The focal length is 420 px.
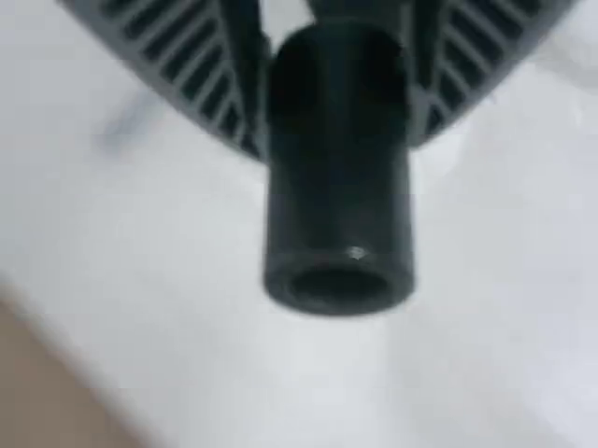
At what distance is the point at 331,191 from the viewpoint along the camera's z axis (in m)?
0.085

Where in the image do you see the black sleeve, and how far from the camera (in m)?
(335, 214), 0.083 m

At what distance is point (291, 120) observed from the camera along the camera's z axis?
0.307 feet

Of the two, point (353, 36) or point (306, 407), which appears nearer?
point (353, 36)

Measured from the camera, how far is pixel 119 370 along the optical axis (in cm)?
21.6

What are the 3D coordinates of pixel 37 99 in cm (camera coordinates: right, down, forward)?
(-11.3, -5.2, 18.8)

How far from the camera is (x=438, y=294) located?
226 mm

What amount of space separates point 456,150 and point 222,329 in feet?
0.482

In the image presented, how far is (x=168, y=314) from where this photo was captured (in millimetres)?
213

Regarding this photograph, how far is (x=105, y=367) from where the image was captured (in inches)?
8.47

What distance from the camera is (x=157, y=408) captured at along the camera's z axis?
223 millimetres

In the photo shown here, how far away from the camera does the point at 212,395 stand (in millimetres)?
224

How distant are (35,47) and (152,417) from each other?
0.614 feet

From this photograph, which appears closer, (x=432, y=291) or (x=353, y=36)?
(x=353, y=36)

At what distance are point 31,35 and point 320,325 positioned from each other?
7.48 inches

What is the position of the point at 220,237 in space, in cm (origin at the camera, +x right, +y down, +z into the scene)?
(-3.6, 1.0, 20.9)

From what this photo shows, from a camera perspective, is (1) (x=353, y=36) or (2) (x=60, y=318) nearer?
(1) (x=353, y=36)

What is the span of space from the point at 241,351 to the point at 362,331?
0.211 ft
